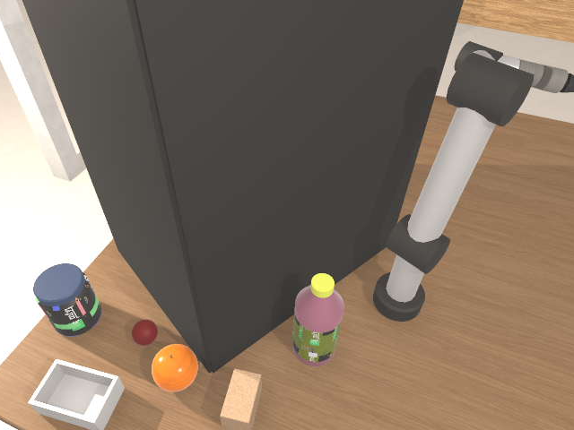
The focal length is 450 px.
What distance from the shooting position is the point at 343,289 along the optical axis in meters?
0.779

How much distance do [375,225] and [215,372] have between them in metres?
0.346

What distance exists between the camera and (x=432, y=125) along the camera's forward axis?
44.45 inches

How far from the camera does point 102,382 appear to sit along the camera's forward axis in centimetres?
63.9

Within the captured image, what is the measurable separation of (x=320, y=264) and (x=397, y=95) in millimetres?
278

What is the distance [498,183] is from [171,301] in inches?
29.02

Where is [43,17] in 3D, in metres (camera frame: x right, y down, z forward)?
(-0.256, -0.208, 0.461)

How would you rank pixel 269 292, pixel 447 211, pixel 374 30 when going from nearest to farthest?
pixel 374 30 < pixel 447 211 < pixel 269 292

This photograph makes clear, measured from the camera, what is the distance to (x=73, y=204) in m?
1.878

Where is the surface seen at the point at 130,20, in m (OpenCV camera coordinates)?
(-0.102, -0.127, 0.289)

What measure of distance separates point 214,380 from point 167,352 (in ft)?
0.287

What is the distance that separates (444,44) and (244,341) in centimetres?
49.4

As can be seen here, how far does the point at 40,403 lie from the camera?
1.932 feet

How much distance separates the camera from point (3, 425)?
1.254 m

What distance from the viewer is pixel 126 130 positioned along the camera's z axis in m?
0.413

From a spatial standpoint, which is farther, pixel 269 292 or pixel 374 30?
pixel 269 292

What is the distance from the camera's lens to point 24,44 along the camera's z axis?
1.568 metres

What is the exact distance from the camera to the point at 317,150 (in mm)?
512

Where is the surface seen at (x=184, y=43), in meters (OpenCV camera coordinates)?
(-0.074, -0.124, 0.321)

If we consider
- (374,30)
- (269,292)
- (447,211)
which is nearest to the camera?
(374,30)

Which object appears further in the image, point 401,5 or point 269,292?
point 269,292

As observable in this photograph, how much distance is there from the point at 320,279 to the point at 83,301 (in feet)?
1.187

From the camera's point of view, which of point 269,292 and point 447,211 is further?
point 269,292
